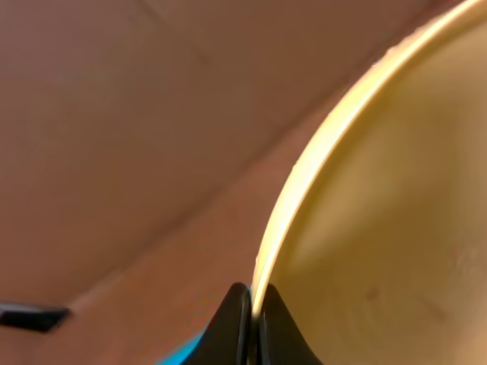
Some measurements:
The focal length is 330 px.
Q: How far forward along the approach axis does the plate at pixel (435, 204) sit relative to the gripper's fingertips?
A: 22 mm
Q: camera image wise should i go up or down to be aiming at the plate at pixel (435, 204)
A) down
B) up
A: B
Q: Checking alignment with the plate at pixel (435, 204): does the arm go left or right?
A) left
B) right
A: B
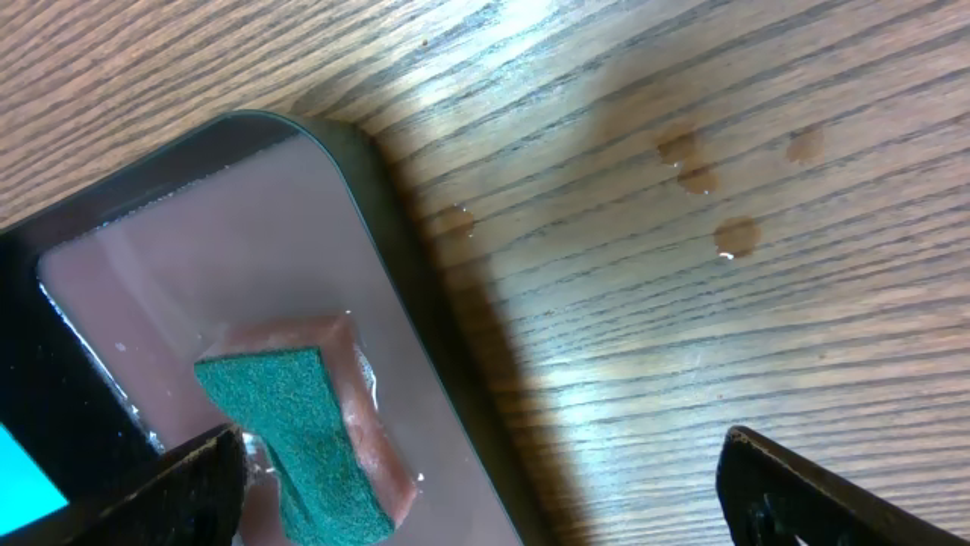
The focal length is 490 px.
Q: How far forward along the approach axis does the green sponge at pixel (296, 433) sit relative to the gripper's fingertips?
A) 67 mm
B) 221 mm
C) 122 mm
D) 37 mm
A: A
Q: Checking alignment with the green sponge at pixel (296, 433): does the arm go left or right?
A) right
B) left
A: B
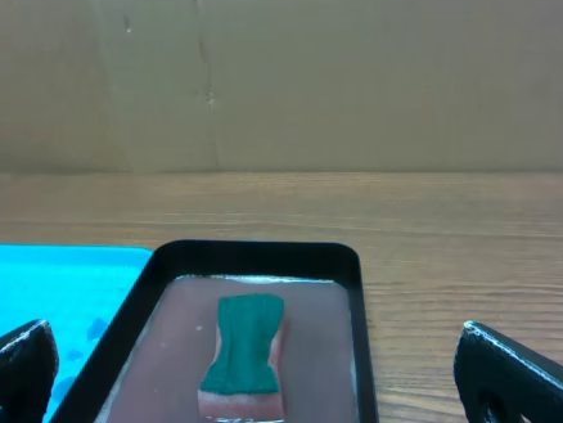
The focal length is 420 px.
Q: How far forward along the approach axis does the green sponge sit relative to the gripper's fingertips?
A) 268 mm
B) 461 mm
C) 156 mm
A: C
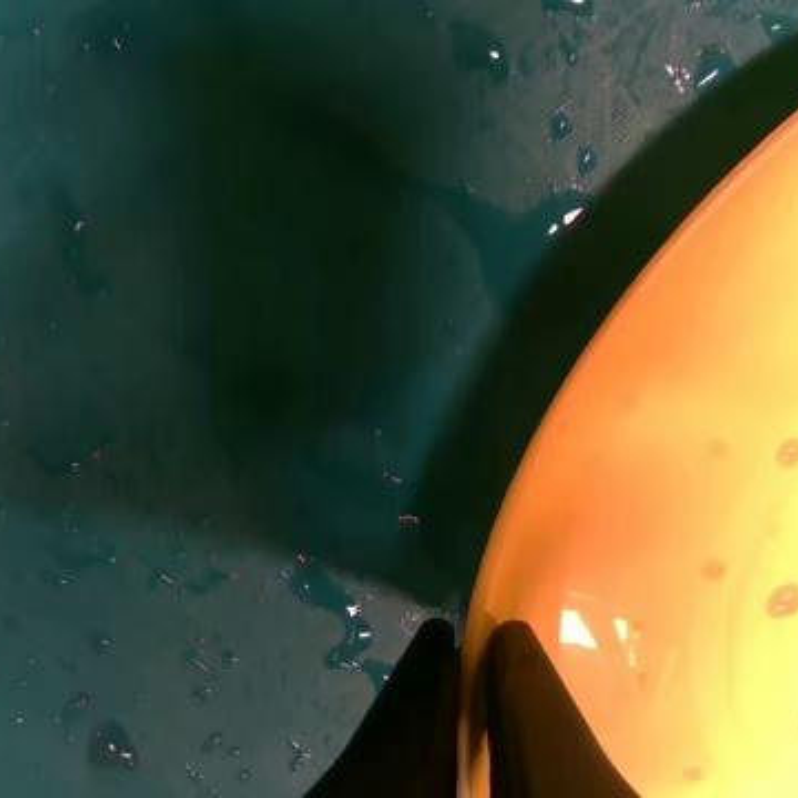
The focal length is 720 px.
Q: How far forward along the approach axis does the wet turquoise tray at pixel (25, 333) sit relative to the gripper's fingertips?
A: 13 mm
